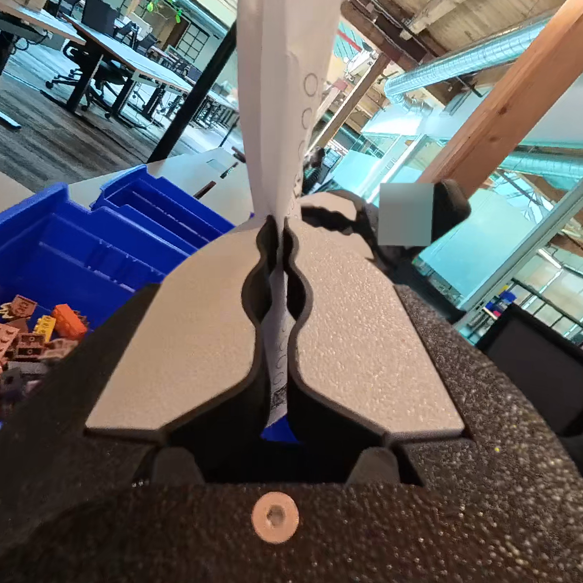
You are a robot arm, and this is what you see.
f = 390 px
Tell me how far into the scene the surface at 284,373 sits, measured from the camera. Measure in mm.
The surface at 284,373 sits about 146 millimeters away.
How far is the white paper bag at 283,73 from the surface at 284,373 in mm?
That's roughly 100 millimeters.
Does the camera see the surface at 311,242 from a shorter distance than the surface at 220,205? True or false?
True
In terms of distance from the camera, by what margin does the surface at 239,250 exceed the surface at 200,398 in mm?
I'd say 36 millimeters.
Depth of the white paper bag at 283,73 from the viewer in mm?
It's about 96 millimeters away.
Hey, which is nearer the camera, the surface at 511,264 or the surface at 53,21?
The surface at 53,21 is closer.
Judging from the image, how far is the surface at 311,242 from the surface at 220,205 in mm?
They're about 1223 millimeters apart.
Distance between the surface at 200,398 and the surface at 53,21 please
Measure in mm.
Estimated: 2999 millimeters.
